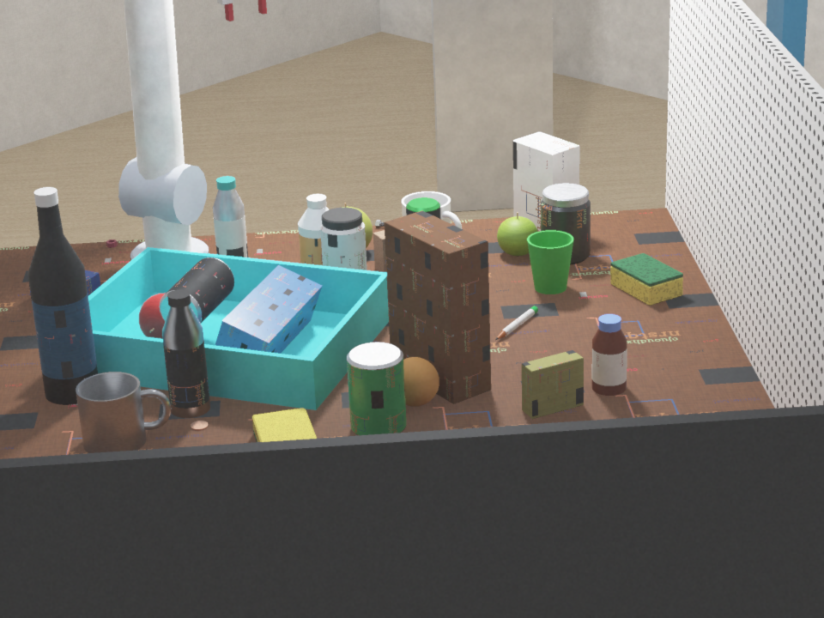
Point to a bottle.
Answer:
(229,220)

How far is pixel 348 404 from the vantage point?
238.8 centimetres

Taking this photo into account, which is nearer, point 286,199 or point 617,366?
point 617,366

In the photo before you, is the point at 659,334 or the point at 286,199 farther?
the point at 286,199

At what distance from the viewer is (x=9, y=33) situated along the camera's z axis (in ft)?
18.179

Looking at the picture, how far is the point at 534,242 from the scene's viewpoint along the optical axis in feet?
8.858

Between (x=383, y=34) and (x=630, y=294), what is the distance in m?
4.168

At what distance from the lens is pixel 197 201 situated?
277.4cm

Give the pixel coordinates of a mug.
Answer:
(115,412)

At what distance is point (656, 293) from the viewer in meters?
2.634

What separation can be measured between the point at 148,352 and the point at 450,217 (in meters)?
0.618

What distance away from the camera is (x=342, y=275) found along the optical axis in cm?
261.8

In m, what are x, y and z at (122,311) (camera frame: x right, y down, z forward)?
(-0.438, 0.003, 2.650)

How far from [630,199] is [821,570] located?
3.107 metres

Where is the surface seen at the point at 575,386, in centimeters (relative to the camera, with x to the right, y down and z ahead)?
(21.9, 10.4, 234.2)

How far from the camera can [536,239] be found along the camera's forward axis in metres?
2.703

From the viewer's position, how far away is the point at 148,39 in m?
2.642

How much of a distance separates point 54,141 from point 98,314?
3.255 m

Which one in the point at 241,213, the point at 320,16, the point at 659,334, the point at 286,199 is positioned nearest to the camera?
the point at 659,334
